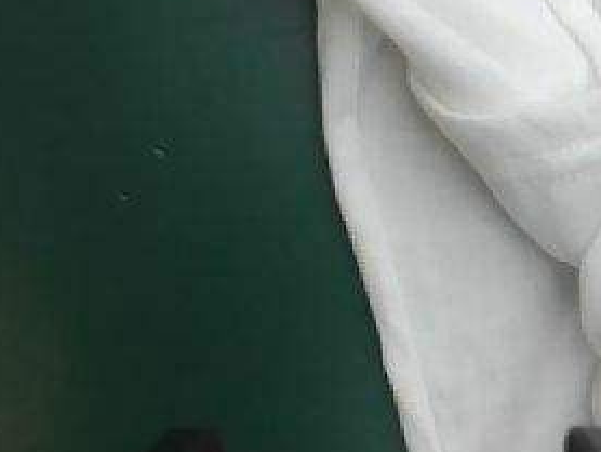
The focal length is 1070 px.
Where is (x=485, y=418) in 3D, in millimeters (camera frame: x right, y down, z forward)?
(44, 46, 254)

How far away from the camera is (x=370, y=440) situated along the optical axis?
257 millimetres

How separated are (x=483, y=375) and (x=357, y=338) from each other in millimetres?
31

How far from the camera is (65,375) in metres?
0.257

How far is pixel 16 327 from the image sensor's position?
257 millimetres

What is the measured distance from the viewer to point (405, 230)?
0.830 feet

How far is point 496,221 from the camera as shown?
0.252m

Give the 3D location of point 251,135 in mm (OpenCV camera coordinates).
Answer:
(-11, -21, 253)

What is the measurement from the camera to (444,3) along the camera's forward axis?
0.781ft

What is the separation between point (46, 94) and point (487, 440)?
132 millimetres

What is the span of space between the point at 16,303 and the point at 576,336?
132 mm

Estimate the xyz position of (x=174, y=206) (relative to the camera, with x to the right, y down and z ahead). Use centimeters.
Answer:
(-2.9, -0.5, 25.4)

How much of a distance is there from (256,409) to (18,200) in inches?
2.91

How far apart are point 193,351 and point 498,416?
0.074m

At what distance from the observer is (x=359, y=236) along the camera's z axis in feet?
0.830

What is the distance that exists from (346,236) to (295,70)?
0.041 metres

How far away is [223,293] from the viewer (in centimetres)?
25.6

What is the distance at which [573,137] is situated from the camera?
23.0cm
